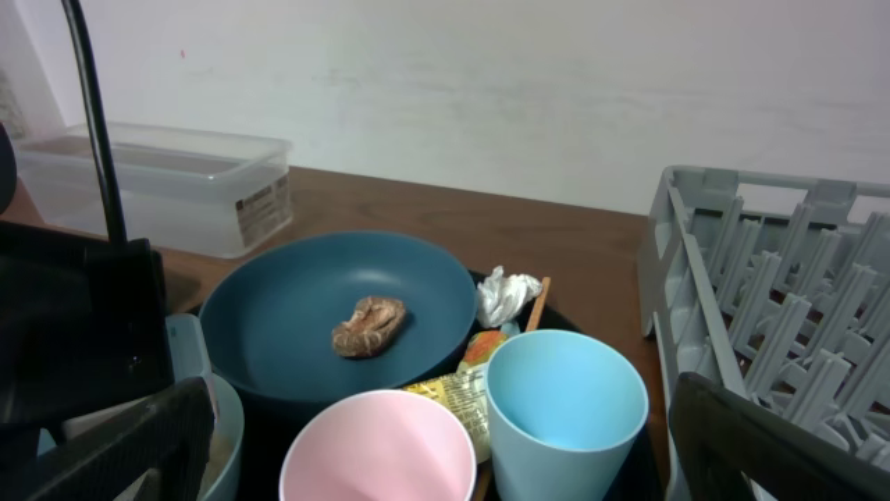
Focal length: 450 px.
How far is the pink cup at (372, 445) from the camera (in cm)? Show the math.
Real size ≈ 7.9 cm
Edge pixels: (291, 445), (472, 445)
Size in the image = 472 - 291 = 181 px
Depth = focal length * real size / size in the image = 450 * 7.9 / 181 = 19.6 cm
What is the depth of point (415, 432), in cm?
20.8
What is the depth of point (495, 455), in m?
0.22
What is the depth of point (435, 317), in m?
0.37
